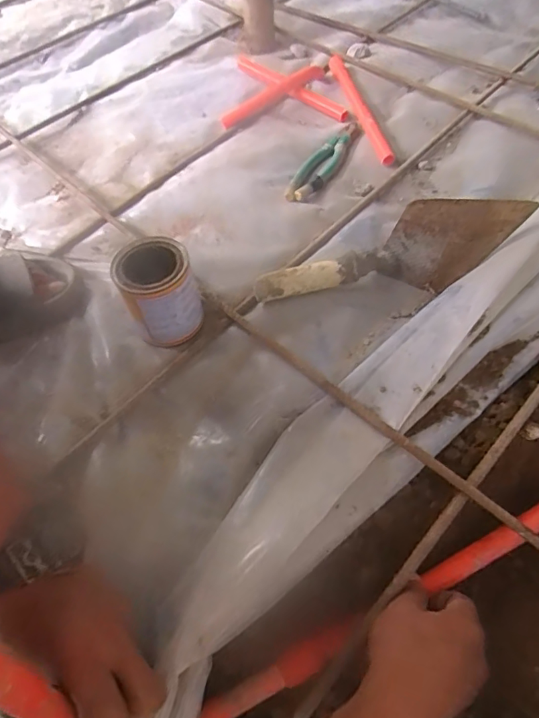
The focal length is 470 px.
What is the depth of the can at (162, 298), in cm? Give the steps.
Opposite edges: (135, 241), (186, 342)
True span ~ 13.1 cm
Span in pixels = sqrt((186 - 135)**2 + (342 - 241)**2) = 113 px
Depth = focal length * true span / span in pixels = 470 * 13.1 / 113 = 54.5 cm
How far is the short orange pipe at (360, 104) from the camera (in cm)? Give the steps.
Opposite edges: (330, 56), (390, 164)
True span ~ 20.9 cm
Span in pixels = sqrt((390 - 330)**2 + (164 - 56)**2) = 124 px
Depth = focal length * true span / span in pixels = 470 * 20.9 / 124 = 79.2 cm
